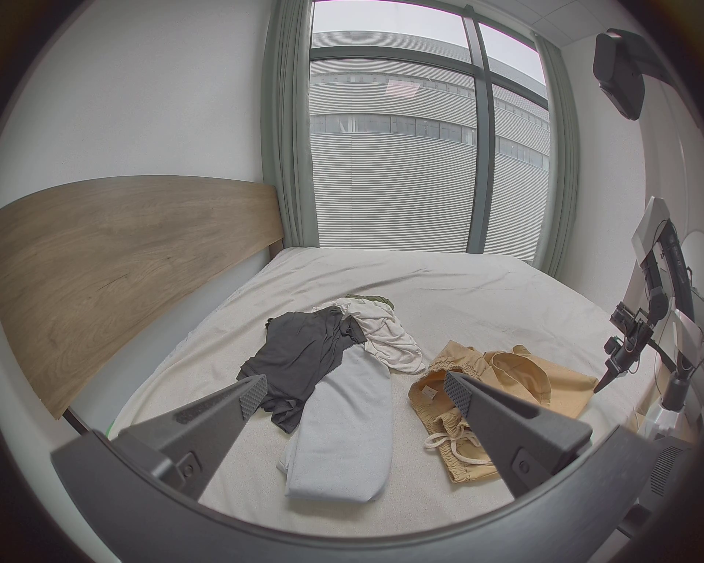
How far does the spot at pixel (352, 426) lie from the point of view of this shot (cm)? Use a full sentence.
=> In this image, the depth of the spot at pixel (352, 426) is roughly 28 centimetres.
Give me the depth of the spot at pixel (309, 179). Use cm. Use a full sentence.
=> Along the camera's viewing axis, the spot at pixel (309, 179) is 120 centimetres out.
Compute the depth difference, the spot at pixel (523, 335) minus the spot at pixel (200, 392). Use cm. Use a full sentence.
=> The depth gap between the spot at pixel (200, 392) and the farther spot at pixel (523, 335) is 17 centimetres.
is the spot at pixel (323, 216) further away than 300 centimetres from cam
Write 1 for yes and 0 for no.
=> 0
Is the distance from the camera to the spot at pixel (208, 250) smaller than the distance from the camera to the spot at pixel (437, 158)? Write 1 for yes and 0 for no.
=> 1
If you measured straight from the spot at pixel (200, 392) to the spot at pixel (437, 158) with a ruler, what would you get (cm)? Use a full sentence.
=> The 3D distance between the spot at pixel (200, 392) and the spot at pixel (437, 158) comes to 186 centimetres.
